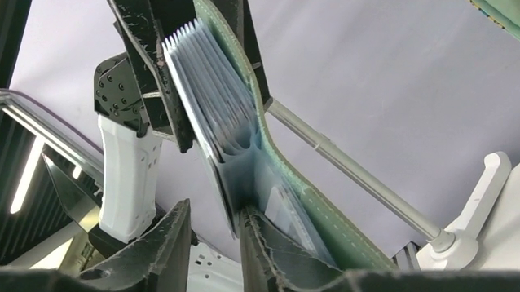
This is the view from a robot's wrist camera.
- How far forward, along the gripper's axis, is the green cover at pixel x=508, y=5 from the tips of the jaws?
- Roughly 19.0 centimeters
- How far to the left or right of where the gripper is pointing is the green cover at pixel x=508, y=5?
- Right: 23.0 centimeters
